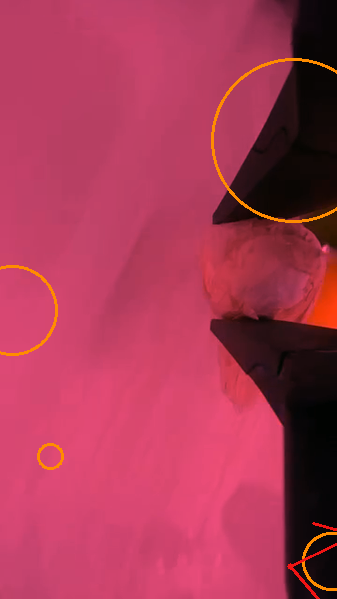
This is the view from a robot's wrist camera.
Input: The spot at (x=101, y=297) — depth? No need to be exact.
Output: Around 14 centimetres.
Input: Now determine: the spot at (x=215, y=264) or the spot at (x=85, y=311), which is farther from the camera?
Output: the spot at (x=85, y=311)
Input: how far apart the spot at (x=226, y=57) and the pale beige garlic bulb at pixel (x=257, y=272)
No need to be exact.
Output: Approximately 13 centimetres.
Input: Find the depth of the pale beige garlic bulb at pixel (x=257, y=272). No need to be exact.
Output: It's about 9 centimetres away.
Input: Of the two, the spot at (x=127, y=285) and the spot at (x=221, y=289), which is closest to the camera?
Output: I'd say the spot at (x=221, y=289).
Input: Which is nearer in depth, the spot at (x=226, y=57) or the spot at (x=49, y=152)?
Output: Should be the spot at (x=49, y=152).
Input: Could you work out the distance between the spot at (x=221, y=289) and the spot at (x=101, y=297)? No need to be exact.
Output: The distance is about 6 centimetres.
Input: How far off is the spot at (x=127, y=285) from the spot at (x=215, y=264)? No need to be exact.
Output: 6 centimetres or so.
